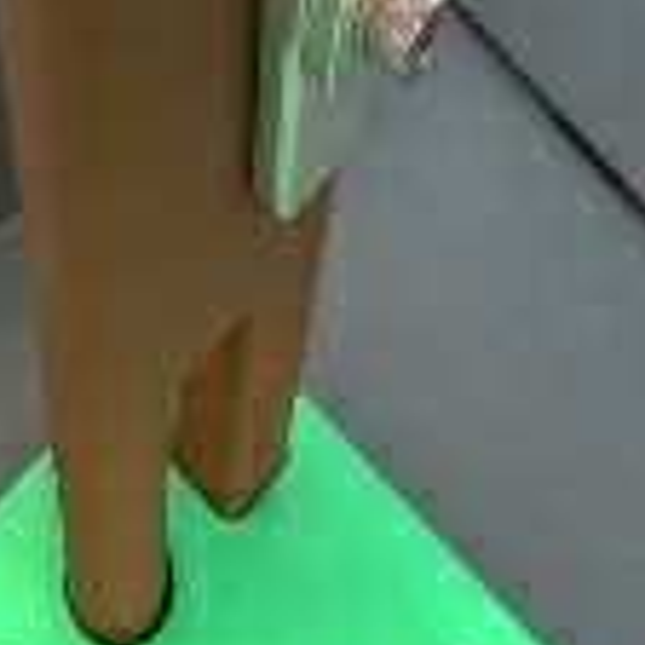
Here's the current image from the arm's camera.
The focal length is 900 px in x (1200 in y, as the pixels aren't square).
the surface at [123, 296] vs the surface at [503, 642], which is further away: surface at [503, 642]
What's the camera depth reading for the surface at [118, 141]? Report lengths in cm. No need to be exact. 11
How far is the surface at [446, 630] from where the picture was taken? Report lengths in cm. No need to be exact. 23
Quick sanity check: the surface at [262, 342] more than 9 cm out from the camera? Yes
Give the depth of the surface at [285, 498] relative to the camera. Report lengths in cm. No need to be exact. 23
